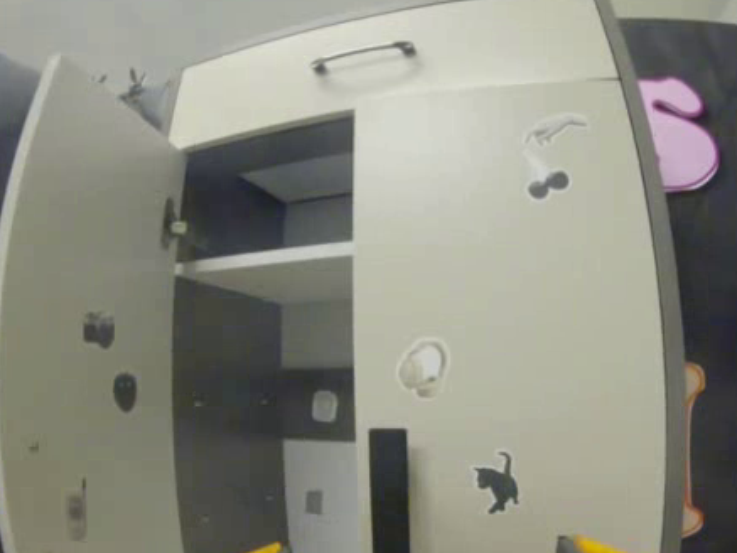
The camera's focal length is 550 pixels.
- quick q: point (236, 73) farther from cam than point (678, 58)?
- no
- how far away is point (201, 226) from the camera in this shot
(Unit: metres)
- 0.616 m
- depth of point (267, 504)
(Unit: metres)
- 0.681 m
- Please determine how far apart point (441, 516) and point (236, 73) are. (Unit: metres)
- 0.582 m
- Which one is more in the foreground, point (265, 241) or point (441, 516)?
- point (441, 516)
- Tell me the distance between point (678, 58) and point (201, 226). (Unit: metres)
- 0.832 m
